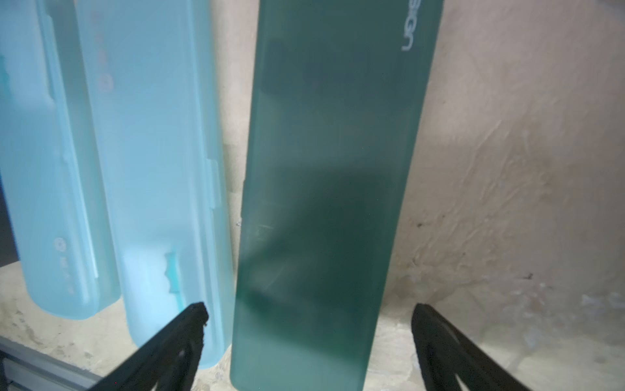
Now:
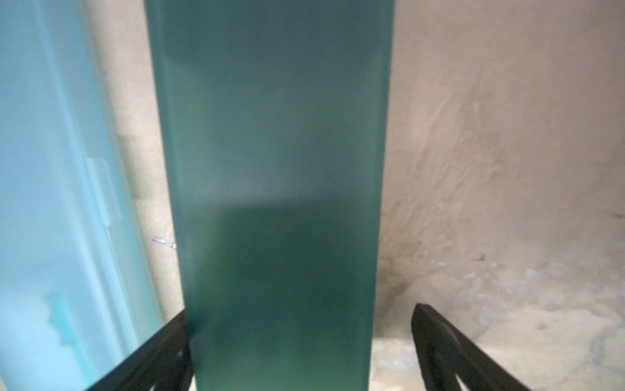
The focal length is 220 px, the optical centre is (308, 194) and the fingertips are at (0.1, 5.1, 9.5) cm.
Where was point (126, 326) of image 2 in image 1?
[213, 285]
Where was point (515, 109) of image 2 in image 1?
[568, 137]
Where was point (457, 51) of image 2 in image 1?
[507, 86]
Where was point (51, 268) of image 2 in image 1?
[172, 234]
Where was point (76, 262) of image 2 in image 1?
[189, 232]
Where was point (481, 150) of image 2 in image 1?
[530, 173]
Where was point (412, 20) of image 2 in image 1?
[465, 60]
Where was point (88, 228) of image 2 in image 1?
[200, 209]
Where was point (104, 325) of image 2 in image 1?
[199, 282]
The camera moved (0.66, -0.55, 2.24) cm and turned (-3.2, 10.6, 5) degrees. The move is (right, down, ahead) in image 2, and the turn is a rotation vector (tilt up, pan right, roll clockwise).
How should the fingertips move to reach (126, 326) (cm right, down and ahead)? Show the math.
In image 1: (213, 285)
Lens distortion: small
Without the rotation = (213, 285) rotated by (3.2, -10.6, -5) degrees = (172, 290)
Shift in x = 172 - 126 = 46 px
Pixels from centre = 172 - 308 = -136 px
Depth = (focal length × move right - pixels from centre × move ahead) / shift = (220 × 0.66 - (-136) × 2.24) / 46 = (145.2 - (-304.64)) / 46 = 449.84 / 46 = 9.8 cm
Right of the camera ≈ -8.1 cm
Down from the camera ≈ 5.5 cm
From the fingertips = (right, down, depth) - fingertips = (-8.1, 5.5, 9.8) - (0.1, 5.1, 9.5) = (-8.2, 0.4, 0.3) cm
Between the fingers? no
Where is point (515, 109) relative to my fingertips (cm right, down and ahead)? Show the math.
In image 1: (568, 137)
Lens distortion: small
Without the rotation = (568, 137) rotated by (3.2, -10.6, -5) degrees = (485, 117)
Shift in x = 485 - 515 = -30 px
Pixels from centre = 485 - 308 = 177 px
Depth = (focal length × move right - pixels from centre × move ahead) / shift = (220 × 0.66 - 177 × 2.24) / (-30) = (145.2 - 396.48) / (-30) = -251.28 / (-30) = 8.4 cm
Right of the camera ≈ 7.9 cm
Down from the camera ≈ -3.0 cm
From the fingertips = (right, down, depth) - fingertips = (7.9, -3.0, 8.4) - (0.1, 5.1, 9.5) = (7.8, -8.1, -1.1) cm
Between the fingers? no
